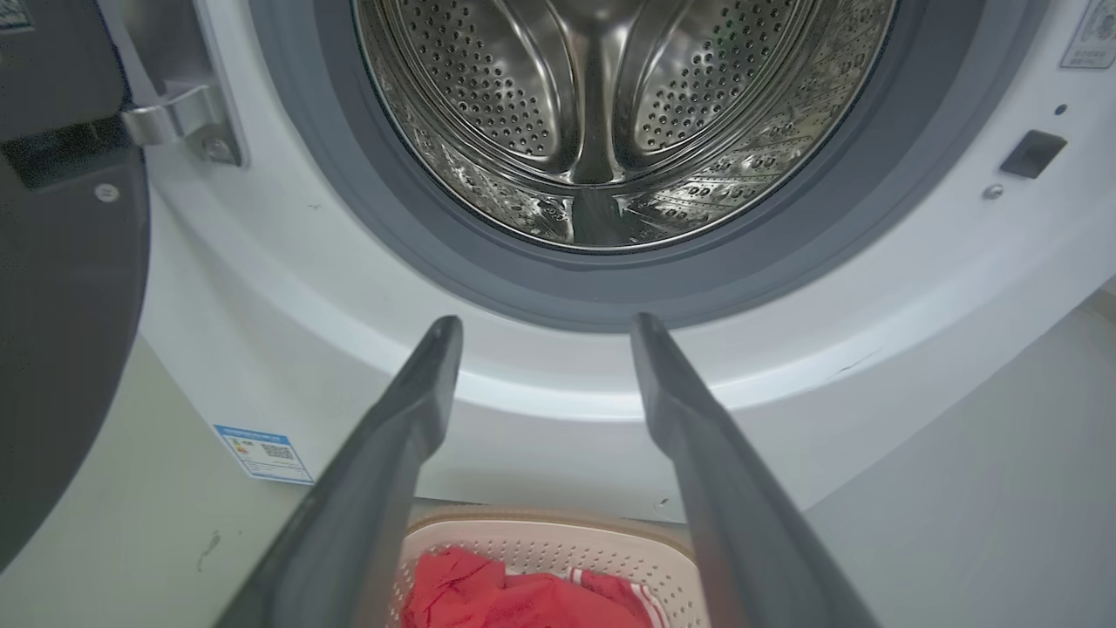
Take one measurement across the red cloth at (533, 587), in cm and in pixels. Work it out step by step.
Actual size ≈ 20.2 cm
Endpoints: (412, 587), (632, 587)
Apparent size = 632 − 412 = 220 px
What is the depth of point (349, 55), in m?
0.230
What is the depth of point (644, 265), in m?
0.330
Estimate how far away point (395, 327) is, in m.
0.312
